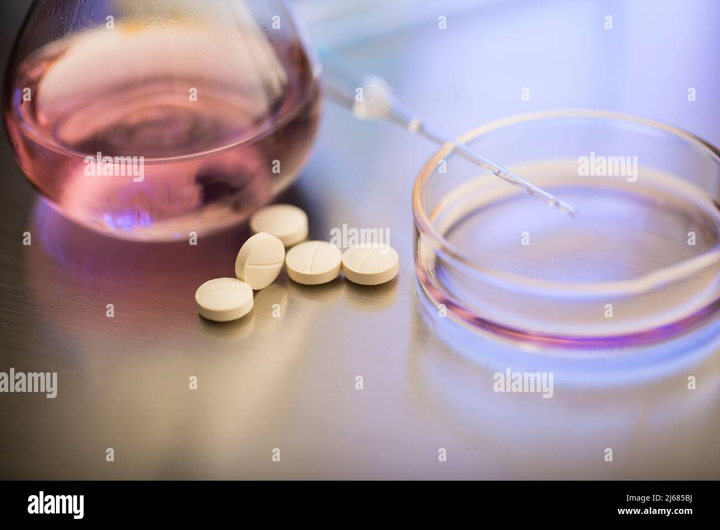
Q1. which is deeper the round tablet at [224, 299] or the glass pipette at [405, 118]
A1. the glass pipette

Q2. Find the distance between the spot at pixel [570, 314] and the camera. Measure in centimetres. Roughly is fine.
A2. I'd say 21 centimetres.

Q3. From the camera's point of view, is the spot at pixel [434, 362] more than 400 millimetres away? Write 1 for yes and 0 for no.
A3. 0

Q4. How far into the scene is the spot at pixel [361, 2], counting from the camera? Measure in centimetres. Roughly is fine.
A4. Somewhere near 31 centimetres.

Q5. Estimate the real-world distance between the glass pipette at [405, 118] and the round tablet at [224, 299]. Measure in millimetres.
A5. About 62 millimetres.

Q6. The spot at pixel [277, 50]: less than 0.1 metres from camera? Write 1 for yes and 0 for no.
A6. 0

